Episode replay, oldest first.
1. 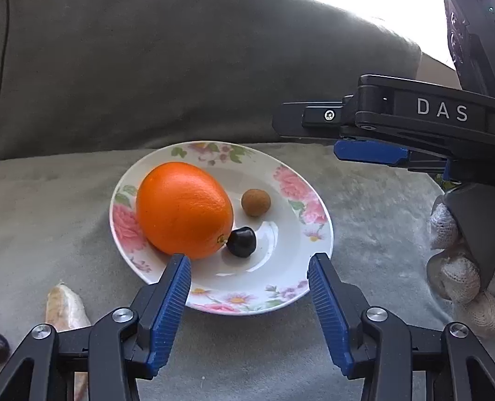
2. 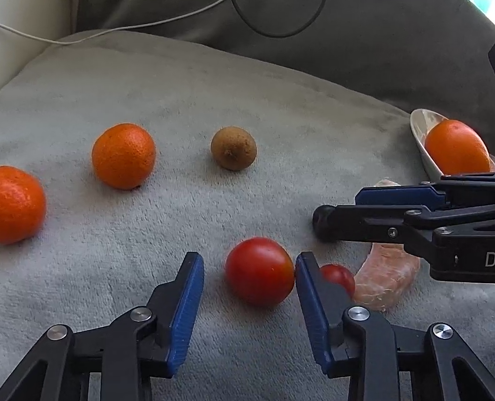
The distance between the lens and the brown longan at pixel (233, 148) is 169 mm.
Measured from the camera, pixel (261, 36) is 289 mm away.
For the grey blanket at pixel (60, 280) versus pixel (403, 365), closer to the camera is pixel (403, 365).
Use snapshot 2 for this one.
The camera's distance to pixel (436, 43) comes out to 275 mm.
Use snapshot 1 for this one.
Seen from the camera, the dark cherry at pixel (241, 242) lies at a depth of 221 mm.
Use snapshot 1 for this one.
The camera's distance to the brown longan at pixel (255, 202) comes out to 253 mm.
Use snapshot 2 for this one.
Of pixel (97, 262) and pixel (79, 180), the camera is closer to pixel (97, 262).
